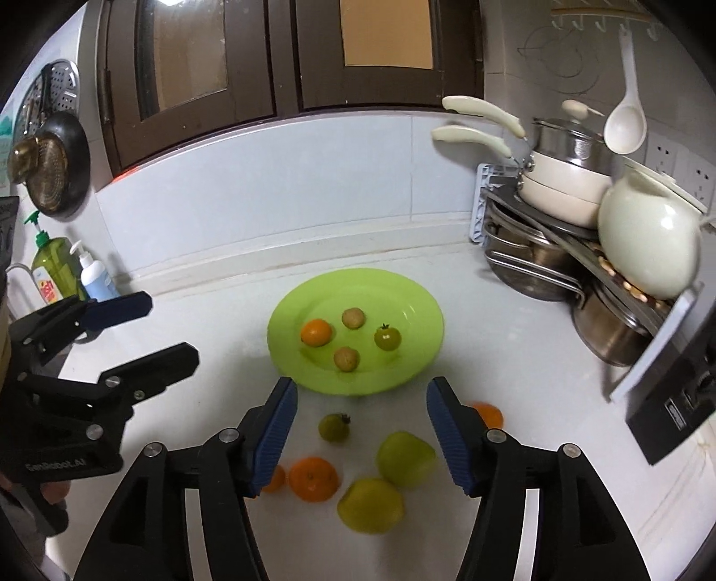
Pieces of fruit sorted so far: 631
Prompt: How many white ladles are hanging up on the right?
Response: There is one white ladle hanging there.

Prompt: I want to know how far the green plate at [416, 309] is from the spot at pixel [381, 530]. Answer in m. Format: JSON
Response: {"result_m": 0.271}

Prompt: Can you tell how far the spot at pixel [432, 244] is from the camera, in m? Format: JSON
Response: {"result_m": 0.515}

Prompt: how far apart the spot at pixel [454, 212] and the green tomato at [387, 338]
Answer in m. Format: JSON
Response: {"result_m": 0.325}

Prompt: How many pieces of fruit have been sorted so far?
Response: 631 pieces

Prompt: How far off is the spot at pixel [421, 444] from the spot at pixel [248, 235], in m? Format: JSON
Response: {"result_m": 0.424}

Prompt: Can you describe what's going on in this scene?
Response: A robotic gripper is reaching over a white kitchen counter where fruit sits on and around a plate. Pots and pans are stacked on a rack to the right, and bottles stand on the left near some hanging cookware. Dark-framed cabinets or windows are set into the tiled wall behind.

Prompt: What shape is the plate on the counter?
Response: Round, looking slightly oval

